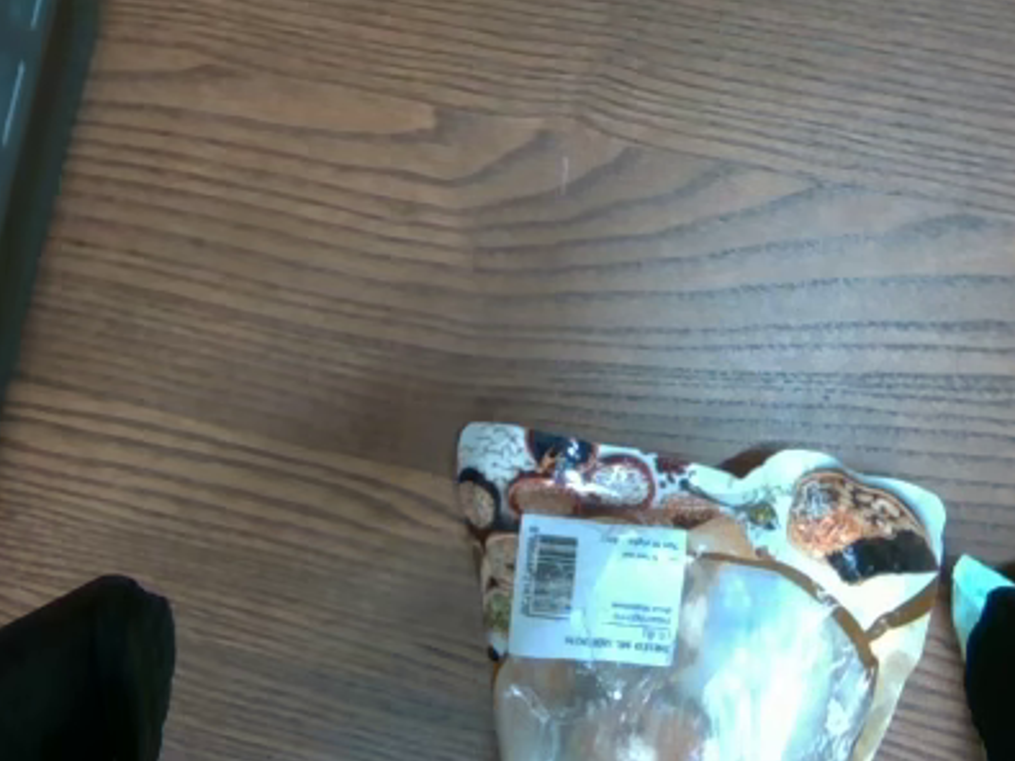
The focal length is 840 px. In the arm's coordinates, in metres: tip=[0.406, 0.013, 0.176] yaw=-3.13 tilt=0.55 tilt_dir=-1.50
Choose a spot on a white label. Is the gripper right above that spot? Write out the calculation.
White label: pixel (597, 572)
Where the gripper would land: (576, 491)
Error right in the picture ≈ 0.006 m
Error up in the picture ≈ -0.022 m
Picture right, in the arm's axes = (cos(yaw), sin(yaw)) = (cos(-3.13), sin(-3.13)) = (-1.000, -0.012)
Picture up, in the arm's axes = (-sin(yaw), cos(yaw)) = (0.012, -1.000)
Move = error right × picture right + error up × picture up = 0.006 × (-1.000, -0.012) + (-0.022) × (0.012, -1.000) = (-0.006, 0.022) m
New position = tip + move = (0.406, 0.013) + (-0.006, 0.022) = (0.400, 0.035) m
Distance to move = √((-0.006)² + 0.022²) = 0.023 m
Lined up (within 0.02 m)? 0.023 ≥ 0.02, so no
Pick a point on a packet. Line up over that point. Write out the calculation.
Packet: pixel (705, 597)
Where the gripper would land: (576, 491)
Error right in the picture ≈ 0.039 m
Error up in the picture ≈ -0.031 m
Picture right, in the arm's axes = (cos(yaw), sin(yaw)) = (cos(-3.13), sin(-3.13)) = (-1.000, -0.012)
Picture up, in the arm's axes = (-sin(yaw), cos(yaw)) = (0.012, -1.000)
Move = error right × picture right + error up × picture up = 0.039 × (-1.000, -0.012) + (-0.031) × (0.012, -1.000) = (-0.039, 0.031) m
New position = tip + move = (0.406, 0.013) + (-0.039, 0.031) = (0.367, 0.044) m
Distance to move = √((-0.039)² + 0.031²) = 0.050 m
Lined up to begin with (within 0.02 m)? 0.050 ≥ 0.02, so no
